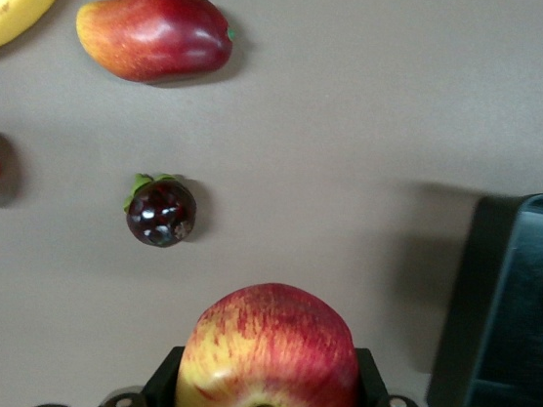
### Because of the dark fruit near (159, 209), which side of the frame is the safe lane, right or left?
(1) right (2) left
1

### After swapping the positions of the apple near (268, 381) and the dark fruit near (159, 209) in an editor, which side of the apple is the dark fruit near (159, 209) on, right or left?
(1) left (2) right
2

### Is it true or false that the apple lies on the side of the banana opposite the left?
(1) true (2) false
1

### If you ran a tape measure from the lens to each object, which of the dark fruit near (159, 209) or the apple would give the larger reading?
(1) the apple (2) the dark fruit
2

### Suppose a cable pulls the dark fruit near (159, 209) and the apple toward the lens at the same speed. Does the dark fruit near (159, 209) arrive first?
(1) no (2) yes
1

